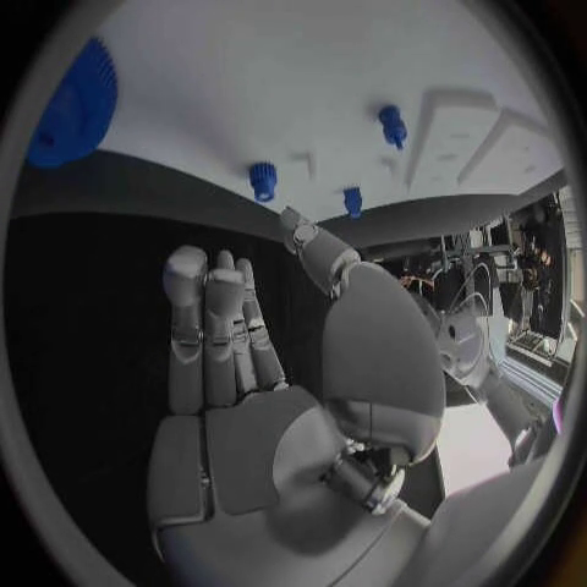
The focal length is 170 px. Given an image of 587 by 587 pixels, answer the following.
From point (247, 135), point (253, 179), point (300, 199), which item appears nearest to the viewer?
point (247, 135)

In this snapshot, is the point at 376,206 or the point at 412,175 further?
the point at 376,206

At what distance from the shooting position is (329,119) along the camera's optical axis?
0.08 m

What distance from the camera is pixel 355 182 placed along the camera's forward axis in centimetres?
15.0

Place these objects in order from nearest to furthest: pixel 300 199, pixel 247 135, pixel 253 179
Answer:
pixel 247 135 → pixel 253 179 → pixel 300 199

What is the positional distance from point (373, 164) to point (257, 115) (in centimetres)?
10.6

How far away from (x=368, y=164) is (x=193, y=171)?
5.73 inches

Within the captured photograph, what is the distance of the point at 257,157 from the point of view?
0.10 meters

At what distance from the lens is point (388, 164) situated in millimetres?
116

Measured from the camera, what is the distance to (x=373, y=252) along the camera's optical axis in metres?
1.39

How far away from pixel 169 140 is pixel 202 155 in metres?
0.03

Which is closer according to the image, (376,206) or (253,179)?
(253,179)

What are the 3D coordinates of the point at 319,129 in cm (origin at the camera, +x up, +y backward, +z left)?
(8.4, -8.4, -2.0)

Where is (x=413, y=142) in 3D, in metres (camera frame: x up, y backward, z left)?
(0.092, -0.083, -0.095)

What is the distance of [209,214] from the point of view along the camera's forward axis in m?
0.19

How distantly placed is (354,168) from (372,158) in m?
0.02

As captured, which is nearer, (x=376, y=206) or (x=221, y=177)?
(x=221, y=177)

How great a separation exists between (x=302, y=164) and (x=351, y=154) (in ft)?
0.13

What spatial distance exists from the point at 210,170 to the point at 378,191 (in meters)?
0.18

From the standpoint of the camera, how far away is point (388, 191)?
16.6 cm

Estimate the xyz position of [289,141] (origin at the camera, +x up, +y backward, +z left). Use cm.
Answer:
(8.2, -9.3, -0.1)

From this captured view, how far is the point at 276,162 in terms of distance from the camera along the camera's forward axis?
113mm

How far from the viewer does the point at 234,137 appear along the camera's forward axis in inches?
3.22
